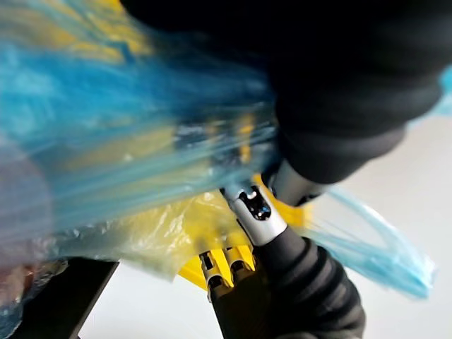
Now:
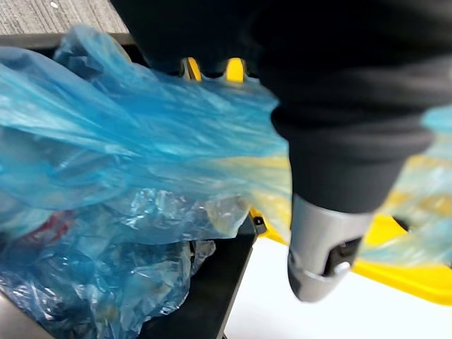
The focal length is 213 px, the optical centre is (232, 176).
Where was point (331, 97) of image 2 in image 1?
on the gripper
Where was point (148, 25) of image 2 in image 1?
on the gripper
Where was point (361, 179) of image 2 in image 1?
on the gripper
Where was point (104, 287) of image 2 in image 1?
out of view
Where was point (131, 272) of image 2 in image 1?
out of view
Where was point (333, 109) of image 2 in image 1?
on the gripper
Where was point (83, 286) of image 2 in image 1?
out of view
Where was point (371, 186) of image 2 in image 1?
on the gripper
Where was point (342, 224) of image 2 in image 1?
moved
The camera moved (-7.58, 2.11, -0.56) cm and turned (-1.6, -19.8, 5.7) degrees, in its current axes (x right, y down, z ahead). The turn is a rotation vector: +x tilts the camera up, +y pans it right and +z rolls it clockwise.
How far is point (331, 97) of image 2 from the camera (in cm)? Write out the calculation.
Match in image 1: it moves with the camera, so can't triangulate
Depth by eye ≈ 4.9 cm
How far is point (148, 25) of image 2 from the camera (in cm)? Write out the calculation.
Match in image 1: it moves with the camera, so can't triangulate
Depth by eye ≈ 6.8 cm
